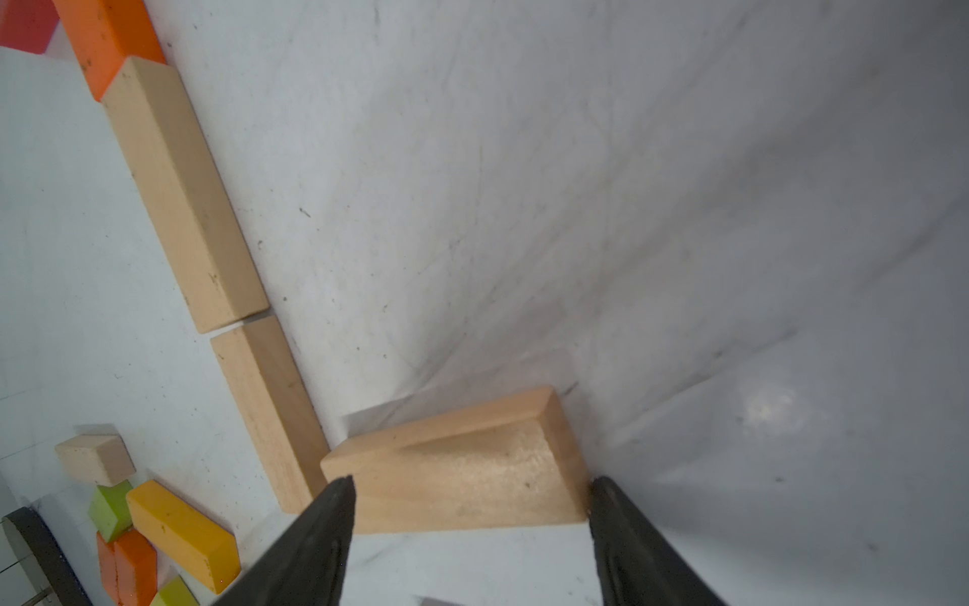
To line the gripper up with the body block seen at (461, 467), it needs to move 0.4 centimetres to the left.
